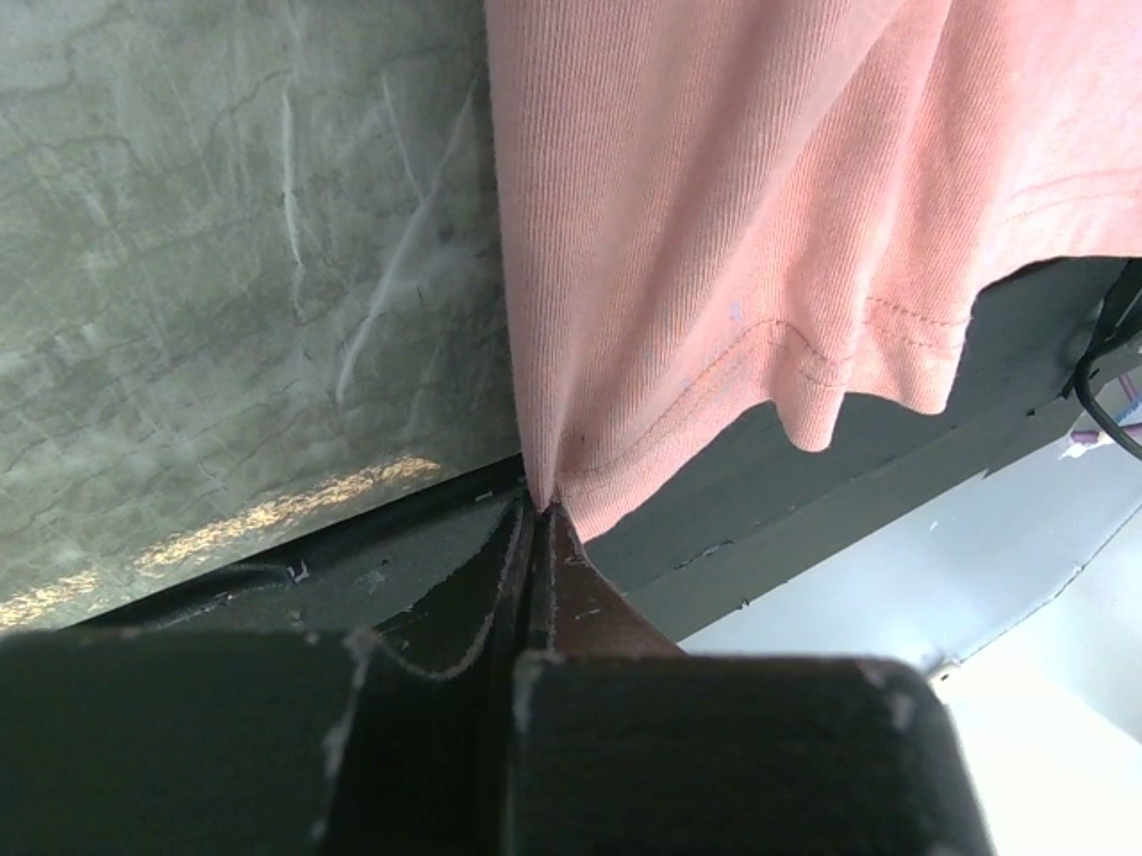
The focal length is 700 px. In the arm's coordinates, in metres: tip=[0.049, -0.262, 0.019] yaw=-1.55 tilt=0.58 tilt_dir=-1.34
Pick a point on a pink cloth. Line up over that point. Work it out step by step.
Pink cloth: at (762, 200)
Spot straight below the gripper: (512, 478)
Offset right in the image ≈ 0.044 m
Offset up in the image ≈ 0.061 m
Image right, in the arm's axes = (cos(yaw), sin(yaw)) = (cos(-1.55), sin(-1.55)) = (0.021, -1.000)
Image up, in the arm's axes = (-sin(yaw), cos(yaw)) = (1.000, 0.021)
Move = offset right * image right + offset up * image up = 0.044 * (0.021, -1.000) + 0.061 * (1.000, 0.021) = (0.062, -0.043) m
Target = tip + move = (0.049, -0.262) + (0.062, -0.043) = (0.111, -0.305) m
Distance to move = sqrt(0.062^2 + (-0.043)^2) = 0.075 m
Lined up already (within 0.02 m)? 0.075 >= 0.02, so no
